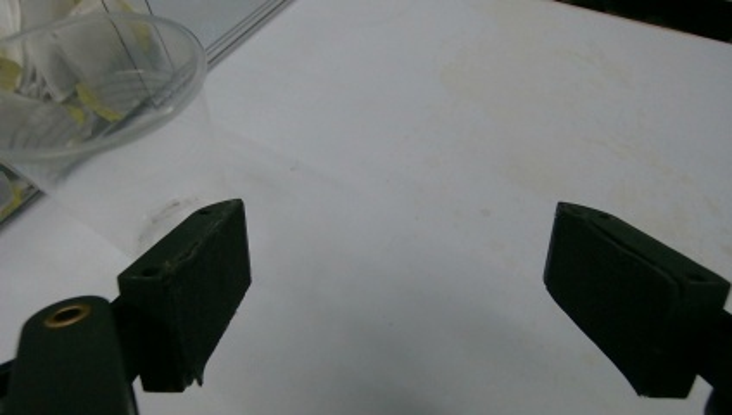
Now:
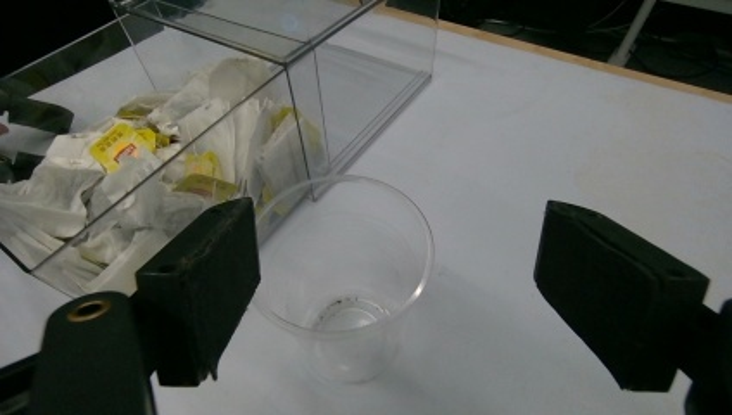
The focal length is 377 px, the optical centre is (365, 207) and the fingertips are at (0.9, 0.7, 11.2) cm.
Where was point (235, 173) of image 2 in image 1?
[23, 55]
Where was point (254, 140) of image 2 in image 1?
[45, 14]
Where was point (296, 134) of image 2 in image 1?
[105, 14]
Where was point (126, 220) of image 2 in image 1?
out of view
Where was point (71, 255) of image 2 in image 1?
out of view
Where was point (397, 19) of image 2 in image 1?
out of view
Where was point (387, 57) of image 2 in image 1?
out of view
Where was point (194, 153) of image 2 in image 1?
out of view
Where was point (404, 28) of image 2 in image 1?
out of view
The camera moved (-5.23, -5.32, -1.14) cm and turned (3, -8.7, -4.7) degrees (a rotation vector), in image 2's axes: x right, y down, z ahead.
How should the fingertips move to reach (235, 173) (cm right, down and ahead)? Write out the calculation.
Same point in image 1: (23, 55)
Lens distortion: small
Without the rotation = (23, 55) rotated by (-3, 8.7, 4.7) degrees = (131, 71)
Parallax in x = 131 - 235 = -104 px
Pixels from centre = 131 - 365 = -234 px
Depth = (focal length · move right - pixels from centre · move ahead) / parallax = (377 · (-5.23) - (-234) · (-1.14)) / (-104) = (-1971.71 - 266.76) / (-104) = -2238.47 / (-104) = 21.5 cm
Right of the camera = (x - centre x) · depth / focal length = (235 - 365) · 21.5 / 377 = -7.4 cm
Down from the camera = (y - centre y) · depth / focal length = (173 - 207) · 21.5 / 377 = -1.9 cm
From the fingertips = (right, down, depth) - fingertips = (-7.4, -1.9, 21.5) - (0.9, 0.7, 11.2) = (-8.3, -2.6, 10.3) cm
Between the fingers? no
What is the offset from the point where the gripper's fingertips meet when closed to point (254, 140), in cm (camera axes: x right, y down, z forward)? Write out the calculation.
Same point in image 1: (45, 14)
Lens distortion: small
Without the rotation = (45, 14) rotated by (-3, 8.7, 4.7) degrees = (152, 36)
Parallax in y = 36 - 140 = -104 px
Pixels from centre = 36 - 207 = -171 px
Depth = (focal length · move down - pixels from centre · move ahead) / parallax = (377 · (-5.32) - (-171) · (-1.14)) / (-104) = (-2005.64 - 194.94) / (-104) = -2200.58 / (-104) = 21.2 cm
Right of the camera = (x - centre x) · depth / focal length = (254 - 365) · 21.2 / 377 = -6.2 cm
Down from the camera = (y - centre y) · depth / focal length = (140 - 207) · 21.2 / 377 = -3.8 cm
From the fingertips = (right, down, depth) - fingertips = (-6.2, -3.8, 21.2) - (0.9, 0.7, 11.2) = (-7.1, -4.5, 10.0) cm
Between the fingers? no
